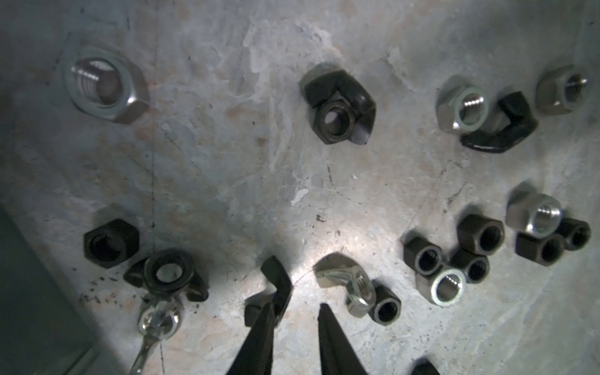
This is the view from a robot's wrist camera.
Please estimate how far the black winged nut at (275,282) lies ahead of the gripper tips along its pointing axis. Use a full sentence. Counting only the direction the gripper points, the black winged nut at (275,282) is ahead of the jaw tips by 1.7 cm.
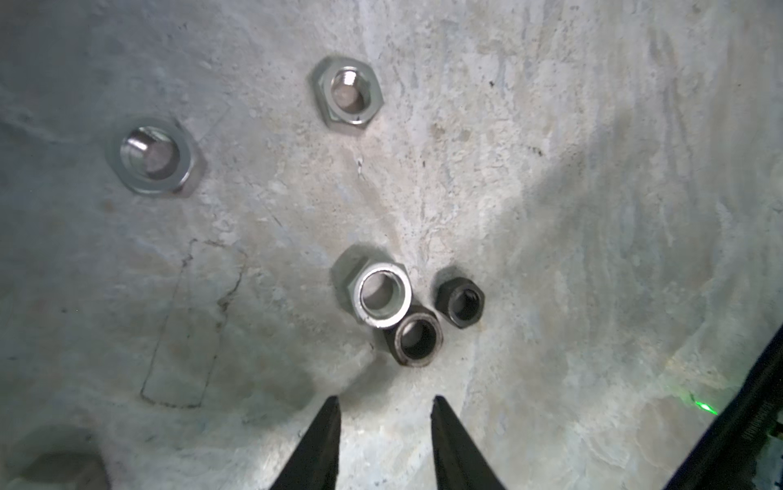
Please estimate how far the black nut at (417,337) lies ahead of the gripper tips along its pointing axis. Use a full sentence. Counting only the direction the gripper points, the black nut at (417,337) is ahead of the jaw tips by 2.6 cm.
